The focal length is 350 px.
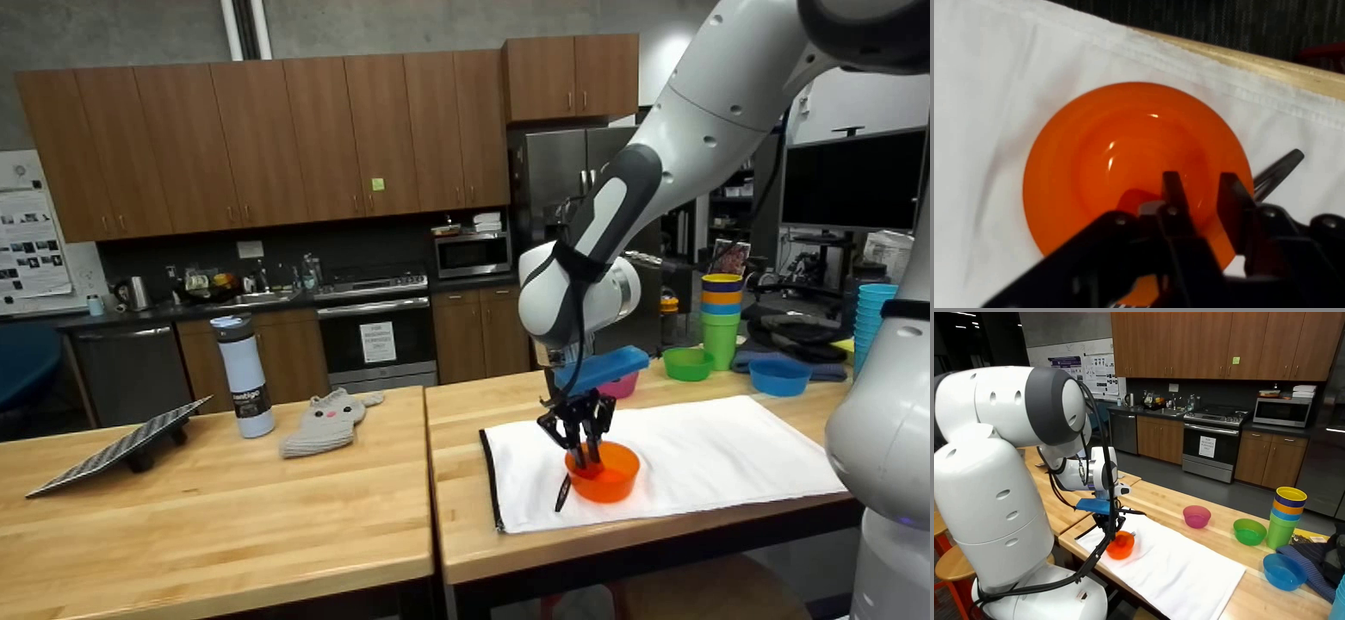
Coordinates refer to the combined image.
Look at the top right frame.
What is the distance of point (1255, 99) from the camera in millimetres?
212

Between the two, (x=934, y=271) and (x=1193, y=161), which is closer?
(x=1193, y=161)

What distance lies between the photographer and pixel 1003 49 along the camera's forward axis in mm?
217

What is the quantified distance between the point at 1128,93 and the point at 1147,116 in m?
0.017

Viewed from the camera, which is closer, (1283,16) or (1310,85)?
(1310,85)

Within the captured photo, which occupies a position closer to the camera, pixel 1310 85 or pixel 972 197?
pixel 1310 85

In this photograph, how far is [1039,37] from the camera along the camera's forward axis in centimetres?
21.5

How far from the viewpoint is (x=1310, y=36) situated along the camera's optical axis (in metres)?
1.182

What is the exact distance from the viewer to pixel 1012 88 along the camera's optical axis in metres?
0.220

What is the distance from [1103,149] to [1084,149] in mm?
11

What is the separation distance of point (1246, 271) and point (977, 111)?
0.611ft

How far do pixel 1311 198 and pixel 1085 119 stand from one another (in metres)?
0.148

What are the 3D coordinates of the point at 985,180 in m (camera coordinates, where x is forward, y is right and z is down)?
(0.231, -0.103, 0.018)

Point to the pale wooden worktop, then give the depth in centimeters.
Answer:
(1291, 79), 21.4 centimeters

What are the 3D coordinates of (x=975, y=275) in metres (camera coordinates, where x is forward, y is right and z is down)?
(0.243, -0.116, 0.085)

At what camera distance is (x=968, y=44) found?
0.218 meters

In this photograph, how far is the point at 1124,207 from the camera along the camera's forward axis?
207mm

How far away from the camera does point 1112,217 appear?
11.7cm
